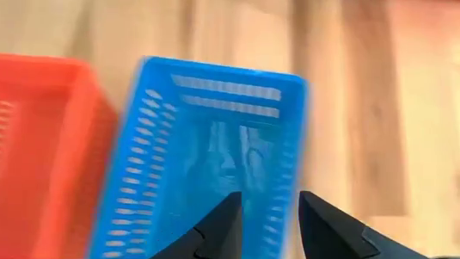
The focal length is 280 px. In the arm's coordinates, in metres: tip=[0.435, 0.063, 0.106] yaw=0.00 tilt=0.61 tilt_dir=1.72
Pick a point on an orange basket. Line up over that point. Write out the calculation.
Orange basket: at (18, 147)
Spot straight below the gripper: (273, 214)
Offset right in the image ≈ -0.216 m
Offset up in the image ≈ 0.054 m
Image right, in the arm's axes = (cos(yaw), sin(yaw)) = (cos(0.00), sin(0.00)) = (1.000, 0.000)
Image up, in the arm's axes = (-sin(yaw), cos(yaw)) = (0.000, 1.000)
Move = offset right × image right + offset up × image up = -0.216 × (1.000, 0.000) + 0.054 × (0.000, 1.000) = (-0.216, 0.054) m
New position = tip + move = (0.435, 0.063) + (-0.216, 0.054) = (0.219, 0.117) m
Length of the move = √((-0.216)² + 0.054²) = 0.223 m
Lined up before moving (within 0.02 m)? 0.223 ≥ 0.02, so no
